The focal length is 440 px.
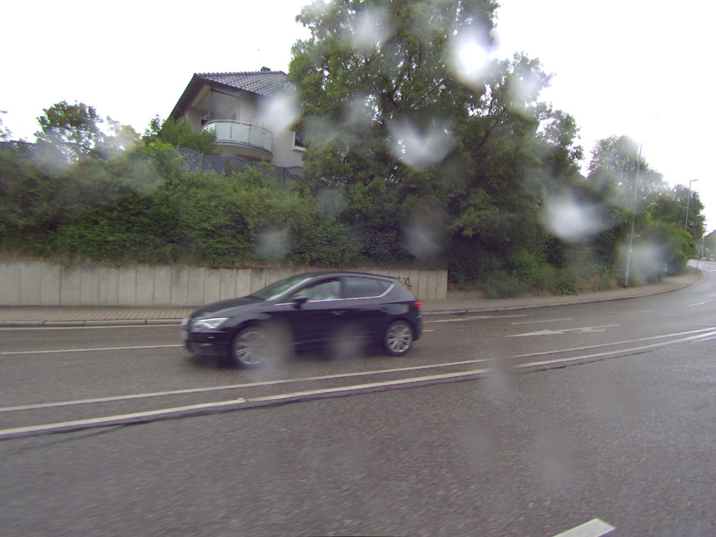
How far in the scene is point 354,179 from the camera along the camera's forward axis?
17293 millimetres

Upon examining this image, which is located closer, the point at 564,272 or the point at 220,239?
the point at 220,239

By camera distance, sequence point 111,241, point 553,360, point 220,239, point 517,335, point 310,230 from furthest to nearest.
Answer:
point 310,230 > point 220,239 > point 111,241 > point 517,335 > point 553,360

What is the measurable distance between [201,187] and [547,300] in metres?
15.1

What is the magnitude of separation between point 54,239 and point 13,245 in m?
1.07

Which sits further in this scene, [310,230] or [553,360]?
[310,230]

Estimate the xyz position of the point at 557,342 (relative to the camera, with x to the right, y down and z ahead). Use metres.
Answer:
(4.23, 1.51, 9.36)

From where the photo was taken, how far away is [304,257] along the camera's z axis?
620 inches

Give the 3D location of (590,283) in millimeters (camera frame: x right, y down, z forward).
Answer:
(13465, 812, 25547)

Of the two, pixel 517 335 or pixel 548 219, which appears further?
pixel 548 219

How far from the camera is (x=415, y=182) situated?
54.0 ft

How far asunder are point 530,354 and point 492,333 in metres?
2.40

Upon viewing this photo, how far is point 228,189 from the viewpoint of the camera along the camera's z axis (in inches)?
604

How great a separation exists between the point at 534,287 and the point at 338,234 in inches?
440

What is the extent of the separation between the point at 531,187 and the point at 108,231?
55.4 feet

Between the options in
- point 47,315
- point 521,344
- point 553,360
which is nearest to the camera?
point 553,360

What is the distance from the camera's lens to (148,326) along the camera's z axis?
1143 centimetres

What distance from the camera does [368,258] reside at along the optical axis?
17.1 meters

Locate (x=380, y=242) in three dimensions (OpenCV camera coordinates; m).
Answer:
(0.87, -0.97, 16.96)

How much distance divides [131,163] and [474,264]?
14.1 meters

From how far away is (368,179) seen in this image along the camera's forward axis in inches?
700

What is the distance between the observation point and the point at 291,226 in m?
15.1

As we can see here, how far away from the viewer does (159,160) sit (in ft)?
47.2
